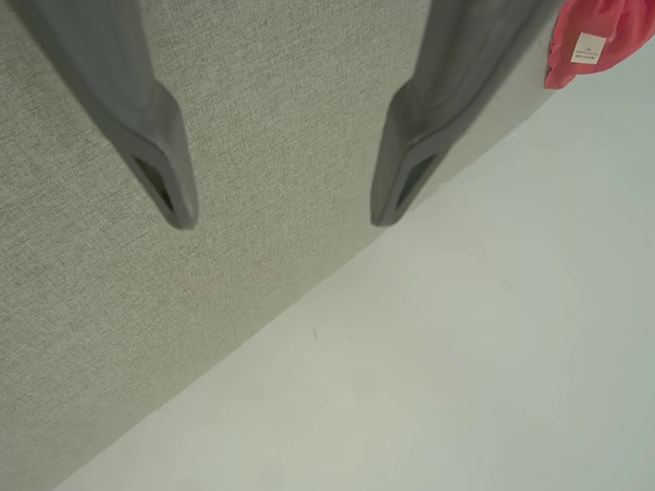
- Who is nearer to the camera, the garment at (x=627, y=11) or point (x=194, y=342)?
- Point (x=194, y=342)
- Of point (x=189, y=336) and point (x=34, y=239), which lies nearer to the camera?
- Point (x=34, y=239)
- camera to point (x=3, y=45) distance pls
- Roughly 13.2 cm
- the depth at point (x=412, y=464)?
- Roughly 55.3 cm
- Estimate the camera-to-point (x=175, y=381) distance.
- Roughly 38.3 cm
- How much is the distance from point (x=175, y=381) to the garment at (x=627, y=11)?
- Roughly 57.1 cm
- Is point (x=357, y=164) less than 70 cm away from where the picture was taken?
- Yes
